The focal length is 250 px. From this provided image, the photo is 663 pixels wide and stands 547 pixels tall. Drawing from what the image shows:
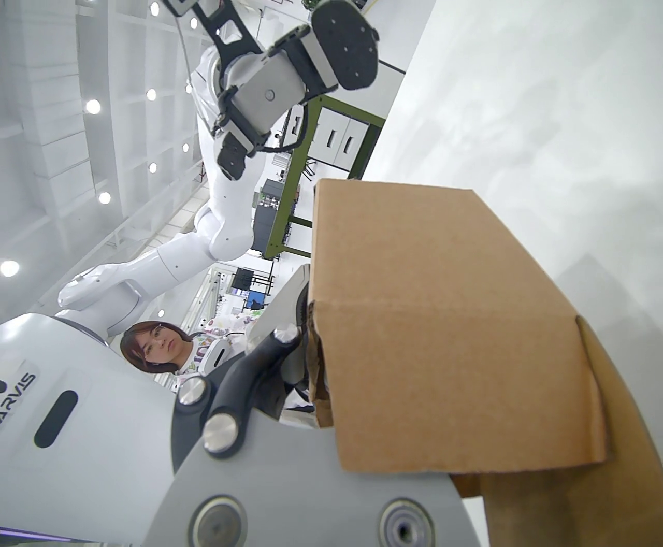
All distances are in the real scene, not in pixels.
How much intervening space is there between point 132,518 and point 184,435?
1.469 ft

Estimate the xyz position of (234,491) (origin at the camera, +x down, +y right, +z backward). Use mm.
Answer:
(49, -19, -49)

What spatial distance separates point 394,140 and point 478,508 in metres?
0.51

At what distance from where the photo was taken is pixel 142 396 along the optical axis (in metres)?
0.38

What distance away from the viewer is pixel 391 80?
47.13 inches

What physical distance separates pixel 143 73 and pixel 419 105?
6163 mm

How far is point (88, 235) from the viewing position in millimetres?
4428

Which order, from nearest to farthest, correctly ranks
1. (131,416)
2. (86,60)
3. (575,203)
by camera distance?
(575,203) → (131,416) → (86,60)

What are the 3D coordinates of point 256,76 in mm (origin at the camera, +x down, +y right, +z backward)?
(-145, -53, -189)

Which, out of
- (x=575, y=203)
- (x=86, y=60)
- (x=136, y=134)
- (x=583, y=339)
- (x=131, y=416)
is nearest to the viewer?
(x=583, y=339)

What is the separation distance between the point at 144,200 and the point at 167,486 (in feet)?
22.40

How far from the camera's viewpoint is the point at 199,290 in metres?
6.20

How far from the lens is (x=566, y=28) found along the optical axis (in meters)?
0.17

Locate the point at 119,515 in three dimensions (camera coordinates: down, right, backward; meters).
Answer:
(0.339, -0.270, -0.286)

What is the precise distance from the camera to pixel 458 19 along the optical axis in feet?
1.07

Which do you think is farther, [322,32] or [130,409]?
[130,409]

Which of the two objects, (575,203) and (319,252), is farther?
(575,203)

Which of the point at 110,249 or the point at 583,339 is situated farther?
the point at 110,249

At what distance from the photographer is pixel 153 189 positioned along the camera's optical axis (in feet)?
19.11

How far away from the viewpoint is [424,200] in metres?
0.12

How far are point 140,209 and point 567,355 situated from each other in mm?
7034

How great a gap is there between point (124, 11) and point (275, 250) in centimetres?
540.2

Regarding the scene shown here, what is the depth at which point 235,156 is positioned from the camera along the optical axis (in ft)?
0.62
